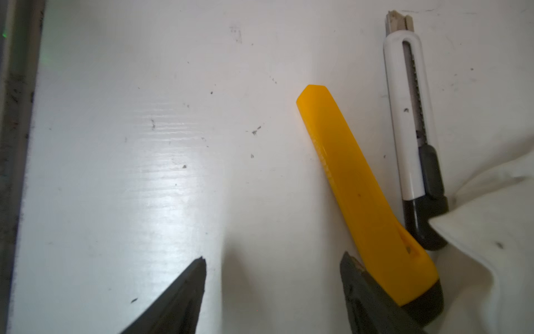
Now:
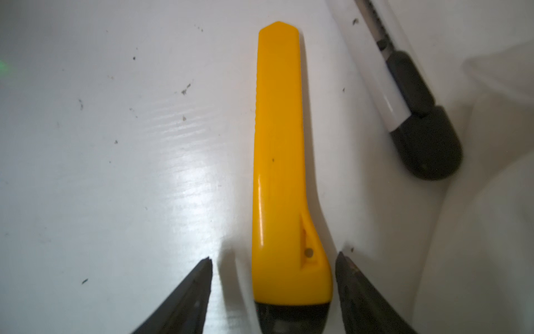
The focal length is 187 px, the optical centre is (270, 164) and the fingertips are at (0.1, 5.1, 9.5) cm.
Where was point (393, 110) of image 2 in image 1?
[412, 186]
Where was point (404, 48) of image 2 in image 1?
[433, 144]
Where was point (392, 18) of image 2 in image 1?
[431, 117]
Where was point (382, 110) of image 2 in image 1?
[403, 183]
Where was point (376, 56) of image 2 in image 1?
[413, 141]
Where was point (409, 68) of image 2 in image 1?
[433, 160]
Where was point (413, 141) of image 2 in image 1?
[419, 214]
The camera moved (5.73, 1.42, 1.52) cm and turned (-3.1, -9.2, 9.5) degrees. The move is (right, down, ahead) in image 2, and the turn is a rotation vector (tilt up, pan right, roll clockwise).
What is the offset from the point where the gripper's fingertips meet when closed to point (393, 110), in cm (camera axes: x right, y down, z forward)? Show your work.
Match in image 1: (412, 186)
Lens distortion: small
Without the rotation = (412, 186) rotated by (3.1, 9.2, -9.5) degrees = (467, 148)
Shift in x = 467 - 393 = 74 px
Pixels from centre = 467 - 270 = 197 px
Depth = (focal length * move right - pixels from centre * move ahead) / shift = (187 * 5.73 - 197 * 1.52) / 74 = (1071.51 - 299.44) / 74 = 772.07 / 74 = 10.4 cm
Right of the camera ≈ 6.8 cm
Down from the camera ≈ -2.8 cm
From the fingertips = (right, down, depth) - fingertips = (6.8, -2.8, 10.4) - (0.1, 5.1, 9.5) = (6.7, -7.9, 0.9) cm
Between the fingers? no
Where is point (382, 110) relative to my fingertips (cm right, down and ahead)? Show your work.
Match in image 1: (403, 183)
Lens distortion: small
Without the rotation = (403, 183) rotated by (3.1, 9.2, -9.5) degrees = (455, 147)
Shift in x = 455 - 382 = 73 px
Pixels from centre = 455 - 270 = 185 px
Depth = (focal length * move right - pixels from centre * move ahead) / shift = (187 * 5.73 - 185 * 1.52) / 73 = (1071.51 - 281.2) / 73 = 790.31 / 73 = 10.8 cm
Right of the camera ≈ 6.4 cm
Down from the camera ≈ -2.8 cm
From the fingertips = (right, down, depth) - fingertips = (6.4, -2.8, 10.8) - (0.1, 5.1, 9.5) = (6.3, -7.9, 1.3) cm
Between the fingers? no
